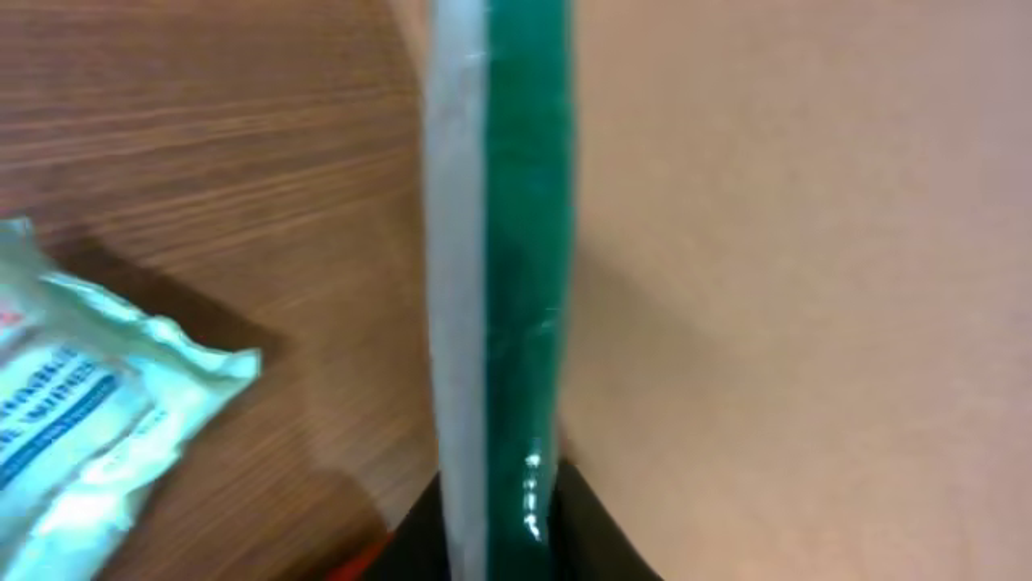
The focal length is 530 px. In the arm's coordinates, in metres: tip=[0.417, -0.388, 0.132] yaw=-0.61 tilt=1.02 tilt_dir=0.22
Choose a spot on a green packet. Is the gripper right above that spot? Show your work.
Green packet: at (116, 388)
Spot straight below the gripper: (228, 450)
Error right in the picture ≈ -0.042 m
Error up in the picture ≈ 0.018 m
Picture right, in the arm's axes = (cos(yaw), sin(yaw)) = (cos(-0.61), sin(-0.61)) = (0.820, -0.573)
Picture up, in the arm's axes = (-sin(yaw), cos(yaw)) = (0.573, 0.820)
Move = error right × picture right + error up × picture up = -0.042 × (0.820, -0.573) + 0.018 × (0.573, 0.820) = (-0.024, 0.039) m
Target = tip + move = (0.417, -0.388) + (-0.024, 0.039) = (0.393, -0.349) m
Distance to move = √((-0.024)² + 0.039²) = 0.046 m
Lined up (within 0.02 m)? 0.046 ≥ 0.02, so no
